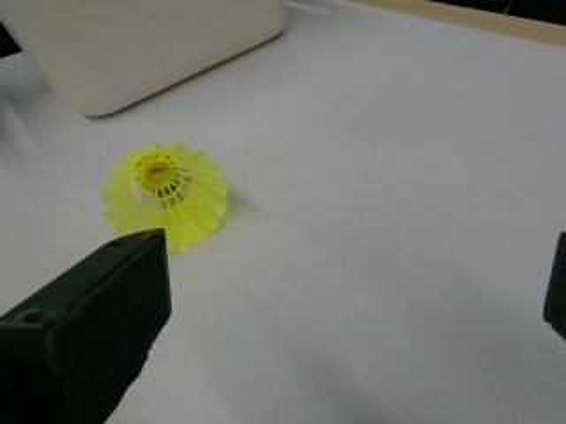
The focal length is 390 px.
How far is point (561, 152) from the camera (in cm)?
23.5
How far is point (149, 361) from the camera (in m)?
0.181
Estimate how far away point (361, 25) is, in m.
0.422
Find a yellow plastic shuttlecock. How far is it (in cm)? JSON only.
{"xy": [165, 189], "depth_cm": 24.3}
